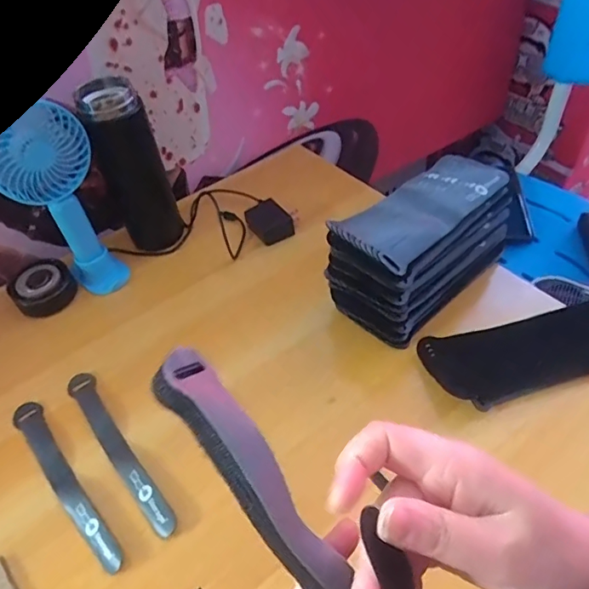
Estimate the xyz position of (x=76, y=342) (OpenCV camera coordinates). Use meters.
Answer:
(-0.258, 0.057, 0.581)

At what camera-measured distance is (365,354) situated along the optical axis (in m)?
0.496

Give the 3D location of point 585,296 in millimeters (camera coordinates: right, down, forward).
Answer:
(364, 3, 615)

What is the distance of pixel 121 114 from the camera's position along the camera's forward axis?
563 mm

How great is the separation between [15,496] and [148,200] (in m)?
0.367

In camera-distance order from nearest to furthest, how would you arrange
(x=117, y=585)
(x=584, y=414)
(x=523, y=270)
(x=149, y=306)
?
(x=117, y=585) < (x=584, y=414) < (x=149, y=306) < (x=523, y=270)

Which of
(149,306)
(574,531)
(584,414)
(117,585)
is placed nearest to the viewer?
(574,531)

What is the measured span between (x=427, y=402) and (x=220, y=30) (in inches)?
23.50

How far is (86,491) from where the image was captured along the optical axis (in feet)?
1.414

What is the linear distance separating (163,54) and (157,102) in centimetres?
6.4

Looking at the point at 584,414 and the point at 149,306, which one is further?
the point at 149,306

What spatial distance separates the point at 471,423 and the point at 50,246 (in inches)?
23.28

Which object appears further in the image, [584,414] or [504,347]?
[504,347]

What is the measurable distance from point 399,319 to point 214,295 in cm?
23.0

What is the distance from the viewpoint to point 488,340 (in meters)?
0.492

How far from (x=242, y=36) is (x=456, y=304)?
52.1cm

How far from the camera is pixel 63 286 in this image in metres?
0.617

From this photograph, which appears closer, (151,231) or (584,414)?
(584,414)

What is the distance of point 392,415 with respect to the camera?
454 millimetres

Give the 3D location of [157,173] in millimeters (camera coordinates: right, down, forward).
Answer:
(-176, -155, 628)

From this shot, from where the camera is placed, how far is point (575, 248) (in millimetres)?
745

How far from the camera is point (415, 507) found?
0.643ft

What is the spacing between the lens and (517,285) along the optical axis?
21.76 inches
